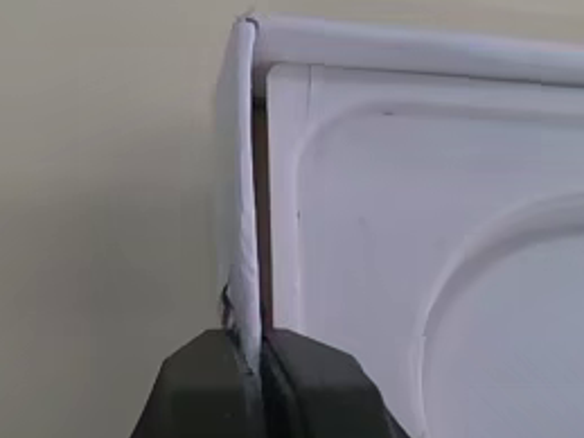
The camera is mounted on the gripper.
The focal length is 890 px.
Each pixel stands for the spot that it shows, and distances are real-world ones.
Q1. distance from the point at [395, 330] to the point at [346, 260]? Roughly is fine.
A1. 1 centimetre

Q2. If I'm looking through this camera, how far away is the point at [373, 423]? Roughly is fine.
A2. 7 centimetres

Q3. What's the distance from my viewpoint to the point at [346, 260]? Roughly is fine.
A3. 11 centimetres

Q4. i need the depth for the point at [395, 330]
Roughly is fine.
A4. 11 centimetres

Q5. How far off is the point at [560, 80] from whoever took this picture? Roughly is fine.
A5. 13 centimetres

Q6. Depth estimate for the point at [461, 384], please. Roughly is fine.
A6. 11 centimetres

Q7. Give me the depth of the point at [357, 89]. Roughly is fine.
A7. 11 centimetres

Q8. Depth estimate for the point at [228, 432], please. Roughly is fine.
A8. 7 centimetres

